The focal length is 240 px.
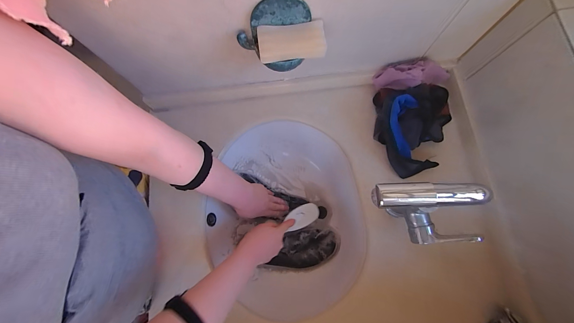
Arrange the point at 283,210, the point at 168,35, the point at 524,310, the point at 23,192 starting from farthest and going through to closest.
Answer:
the point at 283,210
the point at 524,310
the point at 168,35
the point at 23,192

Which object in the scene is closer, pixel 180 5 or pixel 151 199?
pixel 180 5

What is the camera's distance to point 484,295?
1.538 ft

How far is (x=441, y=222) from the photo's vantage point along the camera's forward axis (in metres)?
0.53

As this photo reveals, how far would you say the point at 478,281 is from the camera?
18.79 inches

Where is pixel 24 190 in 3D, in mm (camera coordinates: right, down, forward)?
(-217, 24, 201)

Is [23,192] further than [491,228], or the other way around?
[491,228]

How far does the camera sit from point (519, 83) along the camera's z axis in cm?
42.5

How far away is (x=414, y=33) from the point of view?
44.2cm

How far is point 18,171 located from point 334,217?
1.991ft

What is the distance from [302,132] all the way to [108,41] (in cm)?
42.0

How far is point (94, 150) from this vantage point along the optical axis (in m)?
0.28

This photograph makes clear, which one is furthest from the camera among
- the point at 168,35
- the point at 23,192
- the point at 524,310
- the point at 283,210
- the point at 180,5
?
the point at 283,210

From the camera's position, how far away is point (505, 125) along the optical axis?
18.07 inches

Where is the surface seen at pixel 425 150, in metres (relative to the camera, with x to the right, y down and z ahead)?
(0.308, -0.024, 0.541)

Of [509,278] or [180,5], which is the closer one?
[180,5]

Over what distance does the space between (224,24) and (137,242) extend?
36.9cm

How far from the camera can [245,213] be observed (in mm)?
538

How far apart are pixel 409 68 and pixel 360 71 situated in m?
0.10

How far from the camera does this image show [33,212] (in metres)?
0.21

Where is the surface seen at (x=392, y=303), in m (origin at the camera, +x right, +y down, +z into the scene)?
(0.222, 0.298, 0.509)

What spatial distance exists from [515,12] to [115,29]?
624mm

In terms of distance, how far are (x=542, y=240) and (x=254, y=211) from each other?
528mm
